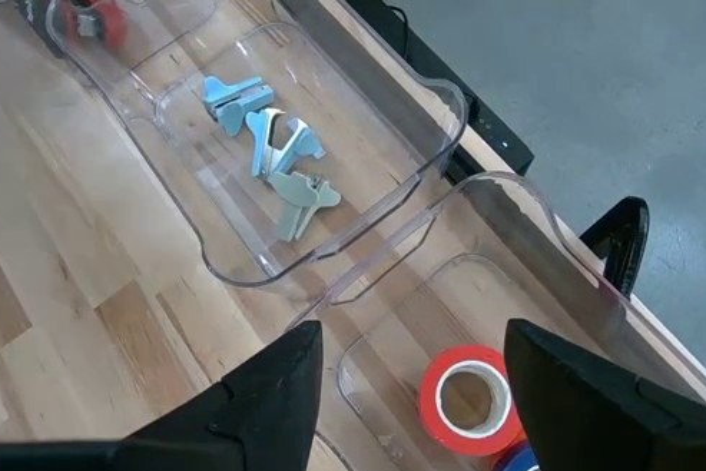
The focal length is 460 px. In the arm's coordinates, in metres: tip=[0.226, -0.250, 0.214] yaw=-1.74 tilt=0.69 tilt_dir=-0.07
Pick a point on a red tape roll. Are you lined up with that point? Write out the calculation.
Red tape roll: at (477, 360)
Going straight down, the gripper lands at: (417, 383)
Error right in the image: about 0.034 m
Error up in the image: about 0.012 m
Image right, in the arm's axes = (cos(yaw), sin(yaw)) = (cos(-1.74), sin(-1.74)) = (-0.168, -0.986)
Image up, in the arm's axes = (-sin(yaw), cos(yaw)) = (0.986, -0.168)
Move = error right * image right + error up * image up = 0.034 * (-0.168, -0.986) + 0.012 * (0.986, -0.168) = (0.006, -0.036) m
Target = tip + move = (0.226, -0.250) + (0.006, -0.036) = (0.232, -0.286) m
Distance to move = sqrt(0.006^2 + (-0.036)^2) = 0.036 m
Lined up (within 0.02 m)? 0.036 >= 0.02, so no
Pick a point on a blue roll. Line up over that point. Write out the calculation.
Blue roll: at (516, 465)
Going straight down, the gripper lands at: (417, 383)
Error right in the image: about 0.051 m
Error up in the image: about -0.044 m
Image right, in the arm's axes = (cos(yaw), sin(yaw)) = (cos(-1.74), sin(-1.74)) = (-0.168, -0.986)
Image up, in the arm's axes = (-sin(yaw), cos(yaw)) = (0.986, -0.168)
Move = error right * image right + error up * image up = 0.051 * (-0.168, -0.986) + (-0.044) * (0.986, -0.168) = (-0.052, -0.043) m
Target = tip + move = (0.226, -0.250) + (-0.052, -0.043) = (0.174, -0.293) m
Distance to move = sqrt((-0.052)^2 + (-0.043)^2) = 0.067 m
Lined up to begin with (within 0.02 m)? 0.067 >= 0.02, so no
